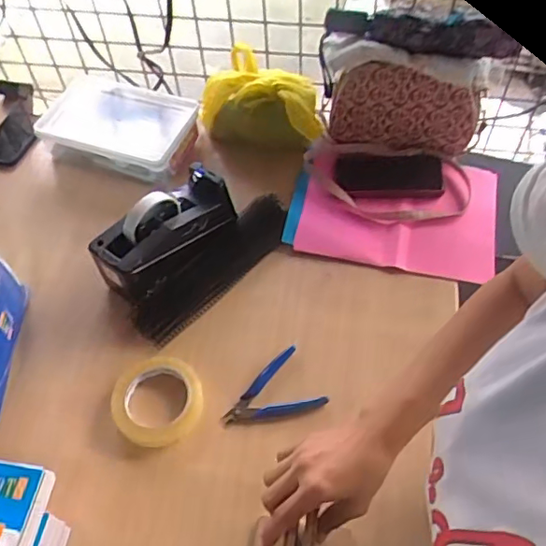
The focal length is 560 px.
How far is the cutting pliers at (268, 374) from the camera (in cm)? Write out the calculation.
Edge pixels: (222, 420), (328, 398)
Real span parallel to the image plane ~ 12.9 cm
Apparent span = sqrt((328 - 222)**2 + (420 - 398)**2) = 108 px
Depth = focal length * real span / apparent span = 560 * 12.9 / 108 = 66.9 cm
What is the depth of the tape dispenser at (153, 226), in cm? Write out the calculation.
Edge pixels: (104, 282), (223, 180)
Real span parallel to the image plane ~ 21.2 cm
Apparent span = sqrt((223 - 104)**2 + (282 - 180)**2) = 157 px
Depth = focal length * real span / apparent span = 560 * 21.2 / 157 = 75.6 cm
